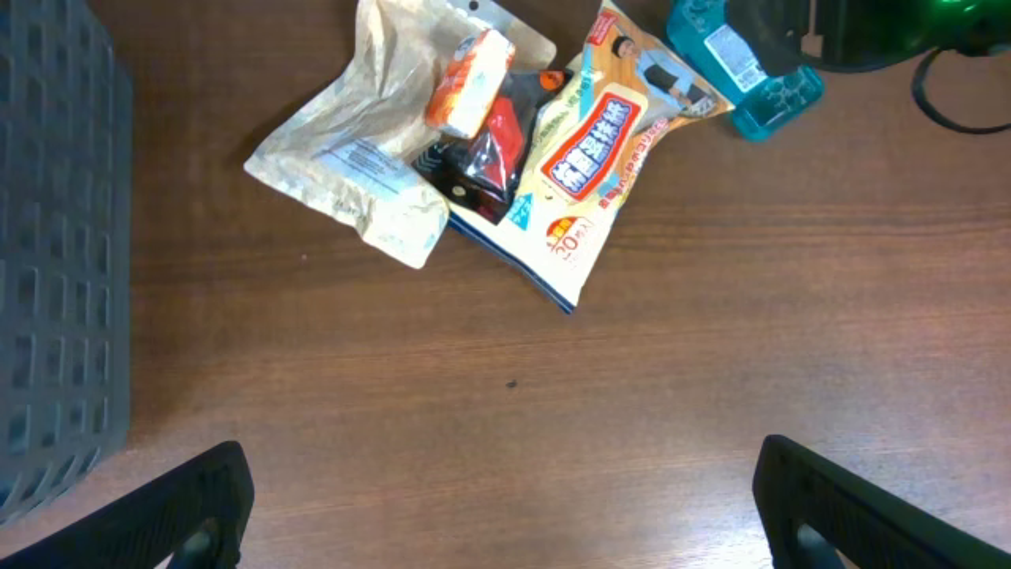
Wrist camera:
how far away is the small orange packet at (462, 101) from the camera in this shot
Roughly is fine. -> The camera is 36 cm from the small orange packet at (462, 101).
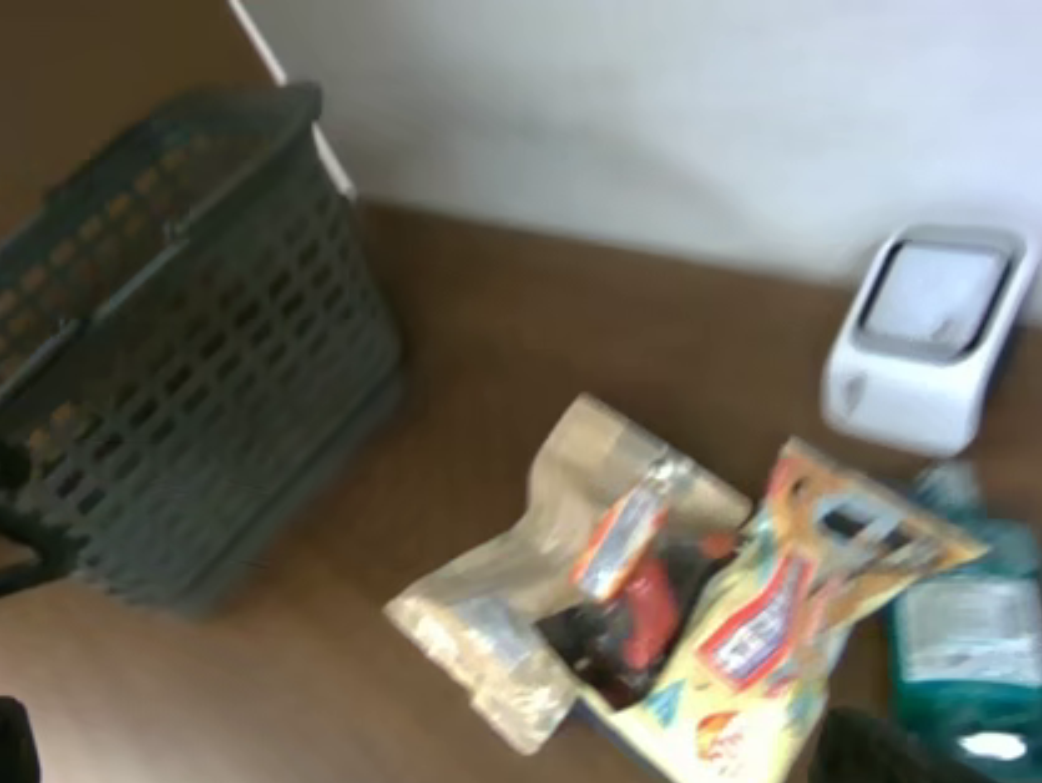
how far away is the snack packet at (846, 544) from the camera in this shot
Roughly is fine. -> The camera is 43 cm from the snack packet at (846, 544).
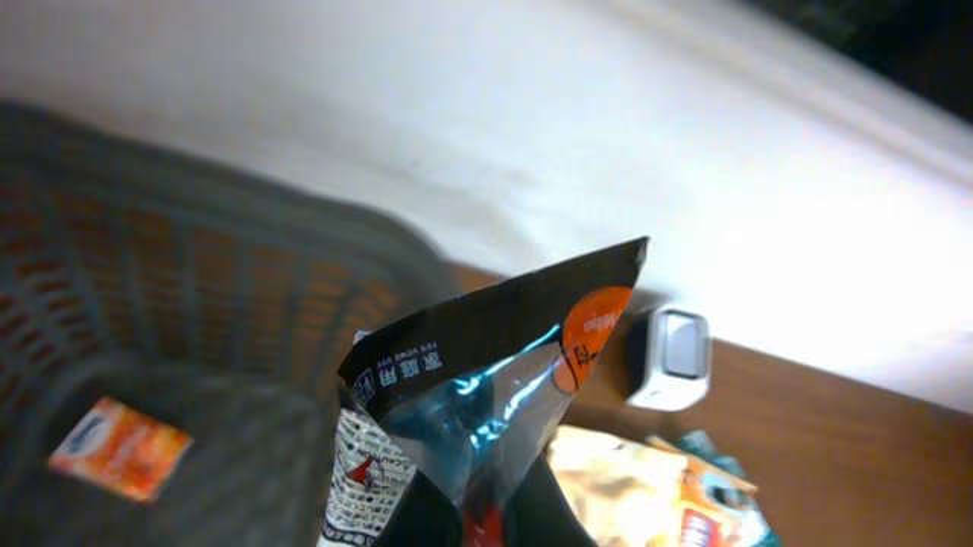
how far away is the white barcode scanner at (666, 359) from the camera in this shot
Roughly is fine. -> The camera is 61 cm from the white barcode scanner at (666, 359).
